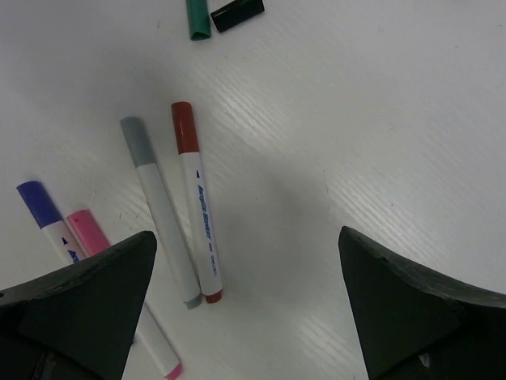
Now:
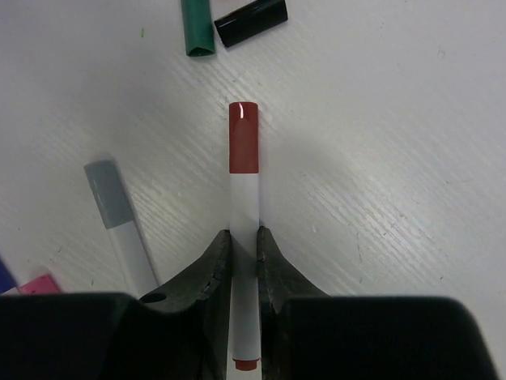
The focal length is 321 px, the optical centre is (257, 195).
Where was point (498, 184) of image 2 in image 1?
[431, 129]
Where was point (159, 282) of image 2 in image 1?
[172, 213]
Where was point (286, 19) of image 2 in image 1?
[263, 10]
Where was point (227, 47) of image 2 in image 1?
[220, 32]
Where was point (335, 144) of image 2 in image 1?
[303, 102]
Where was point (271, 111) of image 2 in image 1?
[254, 79]
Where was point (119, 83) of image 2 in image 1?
[141, 62]
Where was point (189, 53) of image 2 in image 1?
[192, 38]
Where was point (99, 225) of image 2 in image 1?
[127, 169]
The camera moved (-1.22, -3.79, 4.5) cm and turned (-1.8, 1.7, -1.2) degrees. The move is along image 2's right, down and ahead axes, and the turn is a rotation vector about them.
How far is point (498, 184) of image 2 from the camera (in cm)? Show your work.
Match in image 1: (431, 129)
Lens distortion: small
Corrected for the turn = (431, 129) rotated by (1.8, -1.7, 1.2) degrees = (421, 123)
Disparity in x = 421 - 498 = -77 px
Pixels from centre = 421 - 257 = 164 px
Depth = (focal length * move right - pixels from centre * move ahead) / disparity = (321 * (-1.22) - 164 * 4.5) / (-77) = (-391.62 - 738) / (-77) = -1129.62 / (-77) = 14.7 cm
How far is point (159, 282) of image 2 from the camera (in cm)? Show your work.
Match in image 1: (172, 213)
Lens distortion: small
Corrected for the turn = (172, 213) rotated by (1.8, -1.7, 1.2) degrees = (162, 201)
Disparity in y = 201 - 282 = -81 px
Pixels from centre = 201 - 195 = 6 px
Depth = (focal length * move down - pixels from centre * move ahead) / disparity = (321 * (-3.79) - 6 * 4.5) / (-81) = (-1216.59 - 27) / (-81) = -1243.59 / (-81) = 15.4 cm
